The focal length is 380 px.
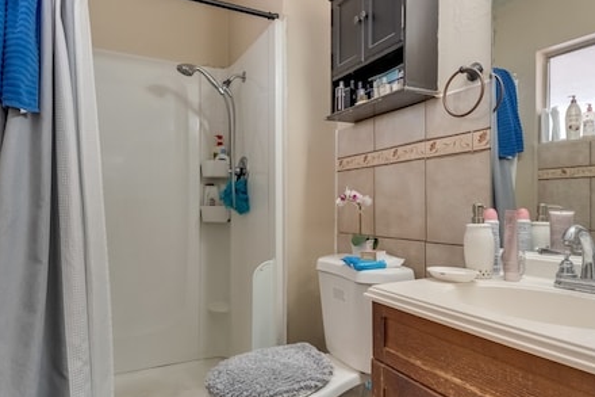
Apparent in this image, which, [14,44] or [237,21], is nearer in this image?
[14,44]

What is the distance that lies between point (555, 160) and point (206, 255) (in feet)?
6.24

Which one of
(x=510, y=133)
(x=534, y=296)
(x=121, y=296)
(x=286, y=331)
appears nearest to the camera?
(x=534, y=296)

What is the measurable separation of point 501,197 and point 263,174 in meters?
1.07

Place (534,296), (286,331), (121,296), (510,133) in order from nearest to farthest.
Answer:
(534,296), (510,133), (286,331), (121,296)

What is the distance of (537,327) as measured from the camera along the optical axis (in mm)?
658

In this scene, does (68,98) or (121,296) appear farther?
(121,296)

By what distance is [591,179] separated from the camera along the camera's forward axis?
1.01 m

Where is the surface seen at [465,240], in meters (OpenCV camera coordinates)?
(0.48, 0.12, 1.11)

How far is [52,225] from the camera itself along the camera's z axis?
136 cm

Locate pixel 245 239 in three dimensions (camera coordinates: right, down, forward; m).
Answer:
(-0.29, 0.23, 2.12)

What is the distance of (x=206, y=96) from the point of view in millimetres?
2387

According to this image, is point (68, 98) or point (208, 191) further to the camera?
point (208, 191)

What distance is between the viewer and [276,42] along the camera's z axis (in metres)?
1.74

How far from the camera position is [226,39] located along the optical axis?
2.53 meters

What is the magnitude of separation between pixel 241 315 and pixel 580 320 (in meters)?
1.63

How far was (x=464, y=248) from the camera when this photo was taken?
1131 mm

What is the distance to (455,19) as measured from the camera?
1301 mm

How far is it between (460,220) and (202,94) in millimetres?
1747

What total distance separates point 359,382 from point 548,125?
0.97 metres

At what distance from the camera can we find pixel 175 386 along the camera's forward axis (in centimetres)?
203

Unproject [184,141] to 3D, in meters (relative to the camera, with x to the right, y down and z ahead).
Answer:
(-0.70, -0.35, 2.34)

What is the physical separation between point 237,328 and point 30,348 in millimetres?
1108
